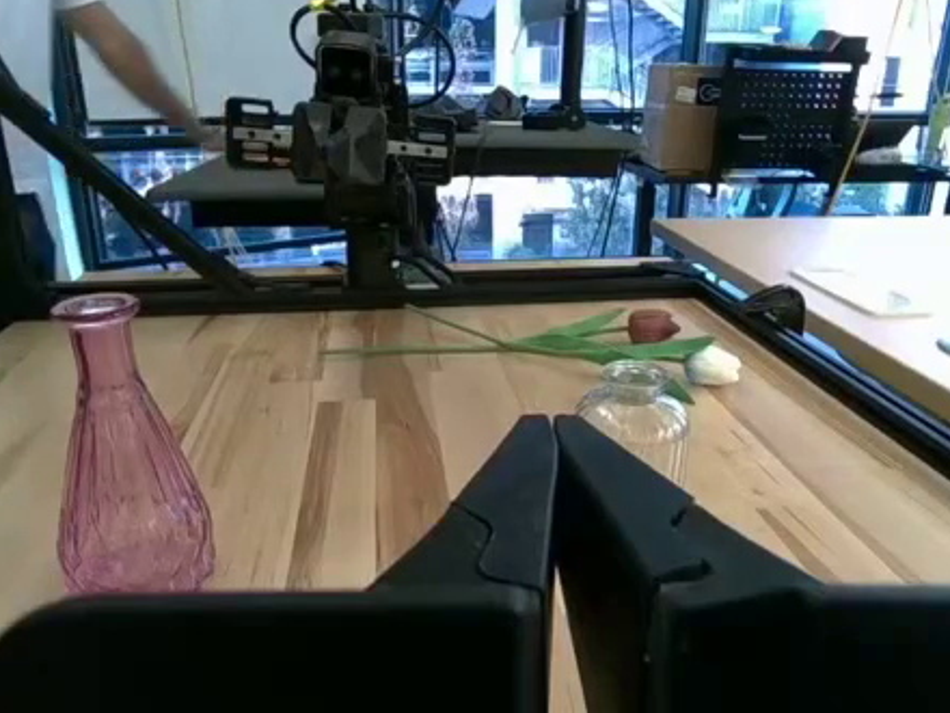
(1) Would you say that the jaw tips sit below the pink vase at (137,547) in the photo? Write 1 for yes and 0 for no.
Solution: 0
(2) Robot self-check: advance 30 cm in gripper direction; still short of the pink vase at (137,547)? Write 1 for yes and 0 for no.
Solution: 0
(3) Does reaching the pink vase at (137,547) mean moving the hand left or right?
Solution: Left
